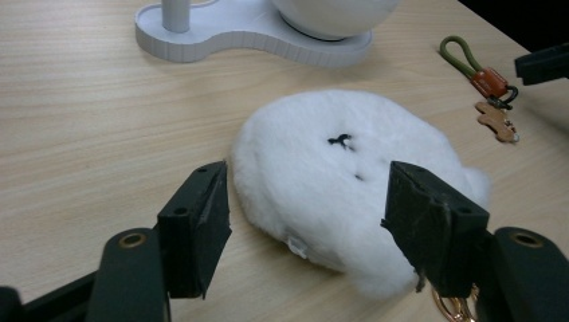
<question>Can you tell how far the plush located at column 336, row 176 is from the camera (millimeters)? No need to be exact.</question>
<answer>~149 mm</answer>
<question>Quick one: depth of the surface at column 471, row 130 (millimeters)? No need to be exact.</question>
<answer>~279 mm</answer>
<question>Work out how far the plush located at column 336, row 176 is from the surface at column 142, row 99. Give it in millimeters. No need to be exact.</question>
<answer>~128 mm</answer>
<question>Which is nearer in depth, the surface at column 558, row 148 or the surface at column 148, row 125?</question>
<answer>the surface at column 148, row 125</answer>
<question>Depth of the surface at column 450, row 55 from the viewer (millimeters)? No need to be exact.</question>
<answer>~363 mm</answer>
<question>What's the straight distance from the surface at column 482, row 164 over to the surface at column 558, row 148 (millimeters)? No need to be exact.</question>
<answer>~138 mm</answer>
<question>Estimate the distance from the camera to the surface at column 482, row 164. Give it in millimeters. No need to be exact.</question>
<answer>~250 mm</answer>
